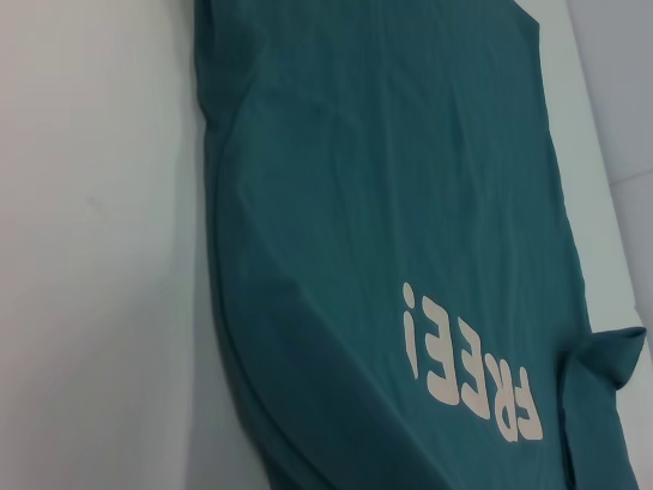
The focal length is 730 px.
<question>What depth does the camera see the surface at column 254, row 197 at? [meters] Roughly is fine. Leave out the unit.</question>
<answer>0.26</answer>
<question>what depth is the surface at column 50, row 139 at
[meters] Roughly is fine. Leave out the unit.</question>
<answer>0.20</answer>
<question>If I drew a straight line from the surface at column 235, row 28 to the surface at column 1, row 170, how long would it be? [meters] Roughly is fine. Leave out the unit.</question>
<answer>0.13</answer>
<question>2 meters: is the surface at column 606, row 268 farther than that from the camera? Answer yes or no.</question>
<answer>No</answer>
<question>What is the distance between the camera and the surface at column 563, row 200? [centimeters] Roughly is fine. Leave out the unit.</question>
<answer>70</answer>
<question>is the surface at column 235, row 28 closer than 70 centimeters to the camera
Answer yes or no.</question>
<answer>Yes</answer>
